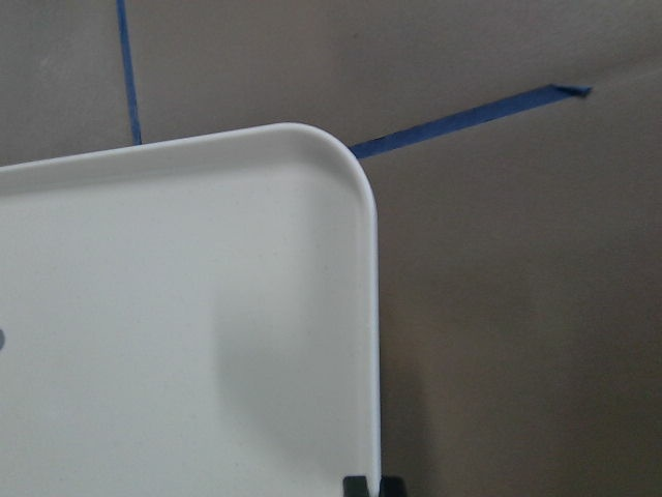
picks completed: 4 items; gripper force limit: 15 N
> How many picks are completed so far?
4 items have been picked so far.
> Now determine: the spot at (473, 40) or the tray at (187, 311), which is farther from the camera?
The spot at (473, 40)
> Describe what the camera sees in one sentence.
A white tray with a raised rim and a rounded corner sits on a brownish-grey surface marked with strips of blue tape.
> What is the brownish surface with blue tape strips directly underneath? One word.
Tray
